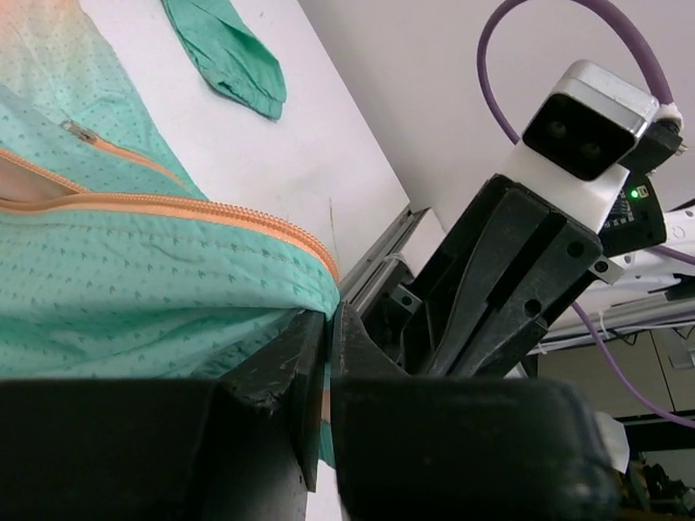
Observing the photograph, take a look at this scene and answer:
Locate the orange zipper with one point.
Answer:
(163, 204)

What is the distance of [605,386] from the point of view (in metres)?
3.036

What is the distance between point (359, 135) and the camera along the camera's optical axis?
2.148 feet

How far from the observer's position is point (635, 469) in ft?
12.969

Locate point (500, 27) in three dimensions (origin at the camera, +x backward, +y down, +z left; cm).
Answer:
(-59.3, -33.3, -21.4)

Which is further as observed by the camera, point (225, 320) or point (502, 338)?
point (502, 338)

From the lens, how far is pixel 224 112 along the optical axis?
43.3 centimetres

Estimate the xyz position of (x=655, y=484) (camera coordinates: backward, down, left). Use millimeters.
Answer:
(-3896, 2033, -2840)

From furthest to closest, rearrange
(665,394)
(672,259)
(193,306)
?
1. (665,394)
2. (672,259)
3. (193,306)

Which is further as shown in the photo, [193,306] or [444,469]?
[193,306]

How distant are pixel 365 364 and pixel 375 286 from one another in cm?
43.7

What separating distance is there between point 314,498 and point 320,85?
522mm

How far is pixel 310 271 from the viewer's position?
0.131 m

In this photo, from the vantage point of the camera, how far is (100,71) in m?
0.323

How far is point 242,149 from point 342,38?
0.370m

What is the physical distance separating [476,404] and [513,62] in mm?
685

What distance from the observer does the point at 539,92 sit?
60.8 centimetres

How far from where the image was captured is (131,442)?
1.22 inches
